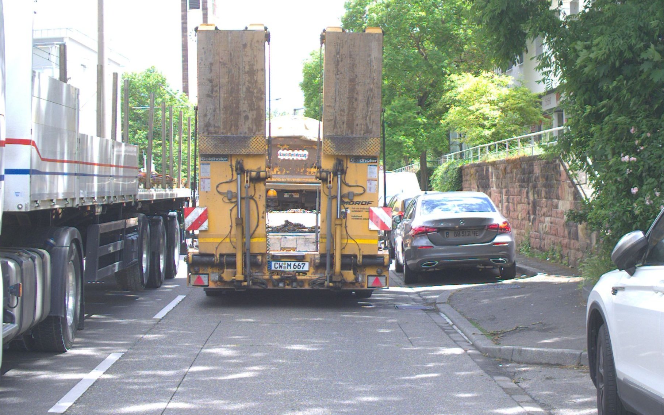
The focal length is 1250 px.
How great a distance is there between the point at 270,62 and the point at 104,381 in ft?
19.6

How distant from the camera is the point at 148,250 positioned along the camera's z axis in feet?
52.4

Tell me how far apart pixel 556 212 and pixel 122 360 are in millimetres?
12754

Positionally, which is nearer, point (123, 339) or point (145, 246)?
point (123, 339)

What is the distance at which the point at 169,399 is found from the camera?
9113 millimetres

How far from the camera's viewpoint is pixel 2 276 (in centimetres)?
876

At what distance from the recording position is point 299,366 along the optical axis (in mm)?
10842

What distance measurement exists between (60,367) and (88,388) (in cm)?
127

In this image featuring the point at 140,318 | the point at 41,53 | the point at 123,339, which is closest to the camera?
the point at 41,53

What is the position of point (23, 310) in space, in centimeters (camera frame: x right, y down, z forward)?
(-237, 78, 959)

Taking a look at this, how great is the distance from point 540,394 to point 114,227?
19.1 ft

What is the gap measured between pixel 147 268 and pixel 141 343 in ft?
14.3

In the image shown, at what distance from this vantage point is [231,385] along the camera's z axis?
9.79m

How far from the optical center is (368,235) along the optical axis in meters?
15.2

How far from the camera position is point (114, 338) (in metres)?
12.8

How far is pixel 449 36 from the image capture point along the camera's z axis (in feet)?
135

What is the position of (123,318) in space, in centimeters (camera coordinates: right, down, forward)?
(-244, 129, 1464)

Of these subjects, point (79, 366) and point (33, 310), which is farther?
point (79, 366)

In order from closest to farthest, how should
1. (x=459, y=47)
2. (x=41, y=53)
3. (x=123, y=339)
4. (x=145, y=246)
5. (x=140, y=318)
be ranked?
1. (x=41, y=53)
2. (x=123, y=339)
3. (x=140, y=318)
4. (x=145, y=246)
5. (x=459, y=47)

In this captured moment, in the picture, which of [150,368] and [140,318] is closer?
[150,368]

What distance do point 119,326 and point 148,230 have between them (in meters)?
2.87

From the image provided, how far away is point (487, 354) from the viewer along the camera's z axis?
1174 centimetres

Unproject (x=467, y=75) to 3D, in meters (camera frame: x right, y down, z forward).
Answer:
(4.47, -4.35, 41.49)
